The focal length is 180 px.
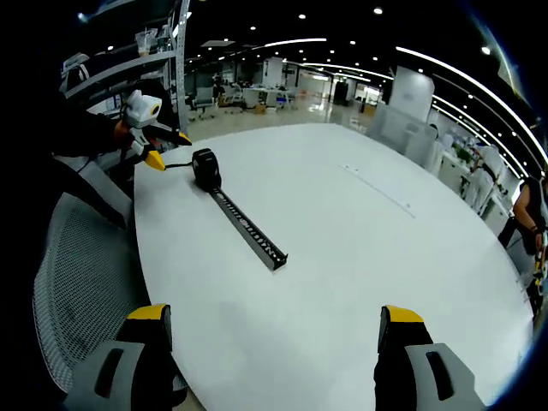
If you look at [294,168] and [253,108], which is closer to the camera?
[294,168]

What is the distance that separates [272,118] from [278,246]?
3.854 metres

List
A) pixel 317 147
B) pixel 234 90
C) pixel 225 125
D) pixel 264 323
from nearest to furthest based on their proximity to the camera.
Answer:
pixel 264 323, pixel 317 147, pixel 225 125, pixel 234 90

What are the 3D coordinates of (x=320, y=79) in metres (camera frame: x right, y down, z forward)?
(1.455, -4.666, 4.594)

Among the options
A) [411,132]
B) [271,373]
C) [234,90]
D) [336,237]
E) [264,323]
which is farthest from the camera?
[234,90]

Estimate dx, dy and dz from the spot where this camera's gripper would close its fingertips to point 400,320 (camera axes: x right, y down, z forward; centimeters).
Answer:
(6.5, -0.5, -5.3)

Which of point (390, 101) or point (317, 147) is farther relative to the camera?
point (390, 101)

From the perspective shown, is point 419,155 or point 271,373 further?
point 419,155

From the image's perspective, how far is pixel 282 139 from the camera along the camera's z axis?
64.8 cm

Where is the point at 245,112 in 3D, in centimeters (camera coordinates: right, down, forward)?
(-76.1, -256.2, 377.8)

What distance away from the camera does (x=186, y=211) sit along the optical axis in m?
0.335

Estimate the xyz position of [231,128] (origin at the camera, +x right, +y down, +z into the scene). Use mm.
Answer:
(-813, -1619, 2897)

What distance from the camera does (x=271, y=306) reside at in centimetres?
22.0

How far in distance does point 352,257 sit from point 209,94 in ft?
16.540

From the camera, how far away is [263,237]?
0.291 m

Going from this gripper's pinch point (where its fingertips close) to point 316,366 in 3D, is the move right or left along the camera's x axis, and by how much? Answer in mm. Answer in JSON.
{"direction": "right", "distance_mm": 44}

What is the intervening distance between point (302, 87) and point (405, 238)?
6119 millimetres

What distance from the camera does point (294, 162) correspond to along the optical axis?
1.668 feet

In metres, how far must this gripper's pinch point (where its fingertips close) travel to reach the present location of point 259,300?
0.114

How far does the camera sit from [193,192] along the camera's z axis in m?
0.381

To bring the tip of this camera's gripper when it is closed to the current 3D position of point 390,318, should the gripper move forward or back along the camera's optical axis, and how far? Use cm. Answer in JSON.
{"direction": "back", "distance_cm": 4.9}

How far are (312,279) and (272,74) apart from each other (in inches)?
236.86

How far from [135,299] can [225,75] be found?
610.1 cm

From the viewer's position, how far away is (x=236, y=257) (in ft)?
0.892

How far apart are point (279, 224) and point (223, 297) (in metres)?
0.162

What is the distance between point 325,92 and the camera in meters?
4.796

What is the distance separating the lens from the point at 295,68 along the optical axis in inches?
170.91
